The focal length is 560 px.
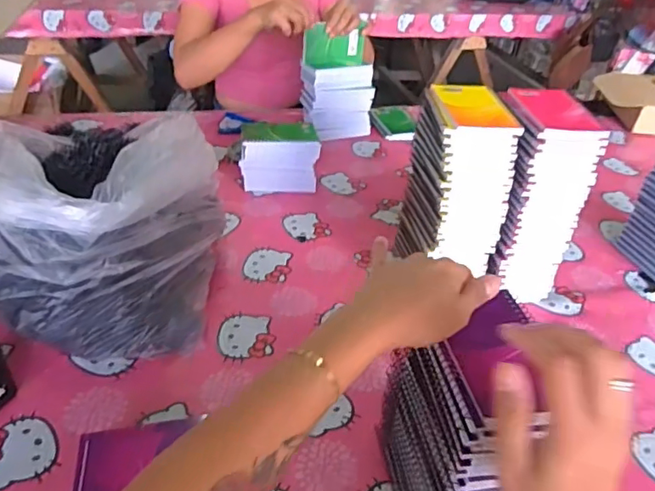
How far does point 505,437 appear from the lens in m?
0.320

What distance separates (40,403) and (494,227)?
598mm

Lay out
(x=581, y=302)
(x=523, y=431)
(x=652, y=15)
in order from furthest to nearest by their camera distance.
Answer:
(x=652, y=15)
(x=581, y=302)
(x=523, y=431)

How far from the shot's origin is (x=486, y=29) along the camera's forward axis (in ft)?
8.060

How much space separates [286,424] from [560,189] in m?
0.512

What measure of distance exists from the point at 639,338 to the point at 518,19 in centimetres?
206.6

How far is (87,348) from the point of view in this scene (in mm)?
658

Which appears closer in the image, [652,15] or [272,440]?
[272,440]

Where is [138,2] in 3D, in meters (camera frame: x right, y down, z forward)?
(-0.801, -1.030, 2.367)

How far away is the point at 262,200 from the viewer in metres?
1.020

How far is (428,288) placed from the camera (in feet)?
1.371

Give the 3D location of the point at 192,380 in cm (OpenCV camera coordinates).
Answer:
(-16.5, 16.5, 68.4)

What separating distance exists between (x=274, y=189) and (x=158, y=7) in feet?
5.701

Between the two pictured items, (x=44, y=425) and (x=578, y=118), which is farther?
(x=578, y=118)

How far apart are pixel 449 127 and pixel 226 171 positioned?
58.7 cm

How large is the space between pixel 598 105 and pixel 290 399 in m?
1.458

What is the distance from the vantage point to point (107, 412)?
0.633 metres

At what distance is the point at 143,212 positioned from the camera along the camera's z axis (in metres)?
0.660

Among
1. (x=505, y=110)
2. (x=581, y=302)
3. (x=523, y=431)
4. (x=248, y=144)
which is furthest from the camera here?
(x=248, y=144)

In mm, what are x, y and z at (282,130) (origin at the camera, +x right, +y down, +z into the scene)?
(-85, -218, 1055)

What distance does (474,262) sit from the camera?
0.779 metres

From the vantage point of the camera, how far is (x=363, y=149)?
1226 millimetres
